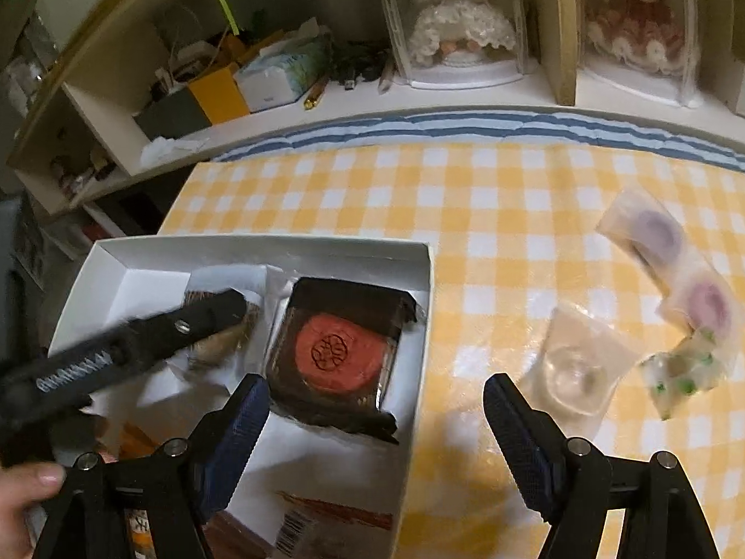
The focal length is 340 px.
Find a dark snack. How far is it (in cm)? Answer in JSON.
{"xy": [331, 362], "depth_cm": 16.4}
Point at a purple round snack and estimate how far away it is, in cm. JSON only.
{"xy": [656, 238], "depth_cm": 16.2}
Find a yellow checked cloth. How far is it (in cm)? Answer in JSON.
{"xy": [507, 216], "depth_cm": 20.9}
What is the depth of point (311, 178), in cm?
27.7
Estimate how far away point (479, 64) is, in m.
0.290
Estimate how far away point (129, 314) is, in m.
0.250
